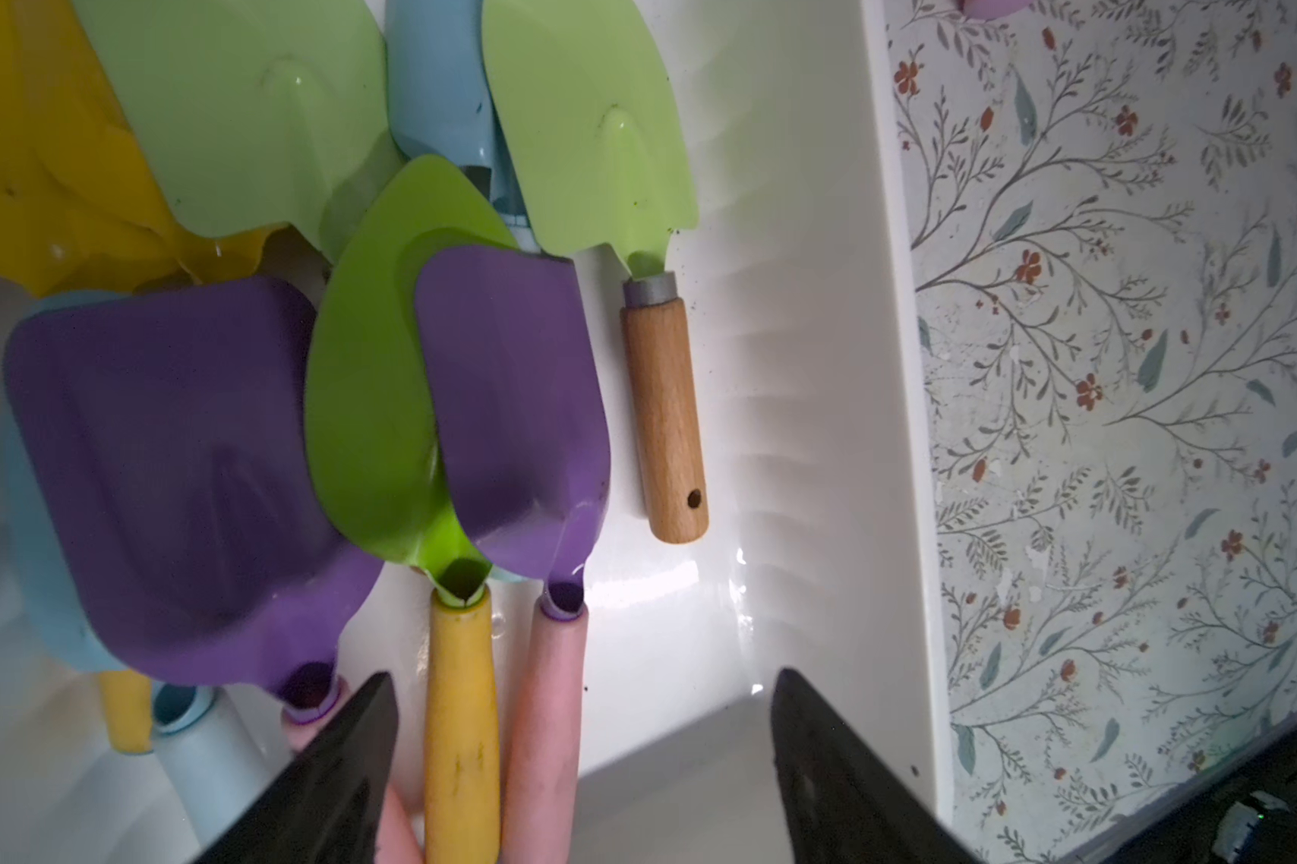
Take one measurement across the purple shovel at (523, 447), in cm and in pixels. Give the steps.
Actual size ≈ 15.8 cm
Edges: (492, 247), (576, 786)
Size in the image = √((576 - 492)² + (786 - 247)²) = 546 px
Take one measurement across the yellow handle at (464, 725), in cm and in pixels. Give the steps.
Actual size ≈ 2.0 cm
Edges: (426, 725), (497, 725)
Size in the image = 497 - 426 = 71 px
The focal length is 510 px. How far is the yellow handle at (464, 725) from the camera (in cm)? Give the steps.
Distance = focal length × actual size / size in the image = 510 × 2.0 / 71 = 14.4 cm
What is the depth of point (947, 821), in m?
0.156
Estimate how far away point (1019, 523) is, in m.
0.256
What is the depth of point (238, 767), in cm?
13.5
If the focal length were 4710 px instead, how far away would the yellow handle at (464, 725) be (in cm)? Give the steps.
Distance = focal length × actual size / size in the image = 4710 × 2.0 / 71 = 132.7 cm
